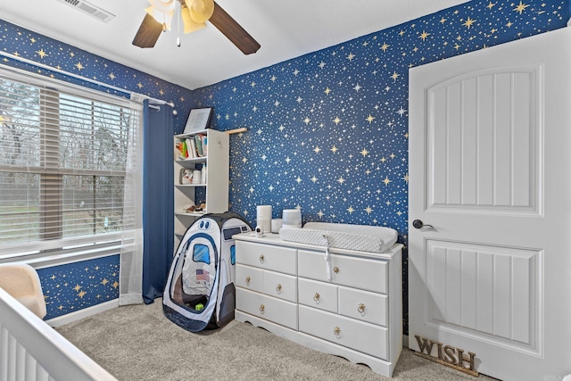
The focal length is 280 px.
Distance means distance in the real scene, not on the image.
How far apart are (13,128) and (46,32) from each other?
786mm

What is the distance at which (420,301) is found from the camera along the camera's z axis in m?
1.92

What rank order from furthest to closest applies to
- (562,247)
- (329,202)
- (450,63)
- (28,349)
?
(329,202)
(450,63)
(562,247)
(28,349)

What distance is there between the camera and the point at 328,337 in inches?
76.1

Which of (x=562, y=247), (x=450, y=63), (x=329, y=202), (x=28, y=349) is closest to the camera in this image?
(x=28, y=349)

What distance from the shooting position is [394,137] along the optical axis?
2.08 metres

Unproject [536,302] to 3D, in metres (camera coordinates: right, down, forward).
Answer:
(1.41, 0.63, 1.56)

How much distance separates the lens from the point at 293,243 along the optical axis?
2129 mm

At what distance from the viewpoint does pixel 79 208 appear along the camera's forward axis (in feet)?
8.10

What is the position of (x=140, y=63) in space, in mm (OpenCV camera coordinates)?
(-1408, -1231, 2711)

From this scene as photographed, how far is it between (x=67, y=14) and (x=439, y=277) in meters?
3.13

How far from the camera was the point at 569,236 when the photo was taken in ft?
4.84

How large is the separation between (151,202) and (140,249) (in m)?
0.48

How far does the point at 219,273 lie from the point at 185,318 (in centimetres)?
46

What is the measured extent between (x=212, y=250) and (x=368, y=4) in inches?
86.7

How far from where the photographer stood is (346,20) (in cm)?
202

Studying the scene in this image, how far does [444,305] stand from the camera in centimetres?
184

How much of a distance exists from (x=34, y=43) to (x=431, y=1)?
9.55ft

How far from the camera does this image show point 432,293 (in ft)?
6.18

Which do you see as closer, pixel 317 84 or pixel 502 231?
pixel 502 231

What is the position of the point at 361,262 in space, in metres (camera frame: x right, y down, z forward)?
(0.50, 0.47, 1.82)

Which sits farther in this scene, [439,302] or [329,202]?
[329,202]
